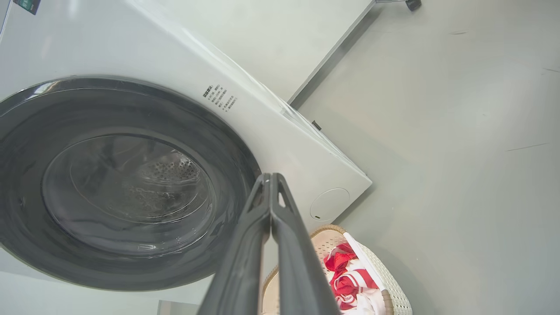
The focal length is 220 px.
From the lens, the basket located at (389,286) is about 35.7 cm away.
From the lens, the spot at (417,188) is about 51.4 cm away.
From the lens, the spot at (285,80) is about 102.8 cm away.
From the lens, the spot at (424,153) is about 53.8 cm away.
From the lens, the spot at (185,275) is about 53.7 cm away.
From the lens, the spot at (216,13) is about 81.6 cm away.
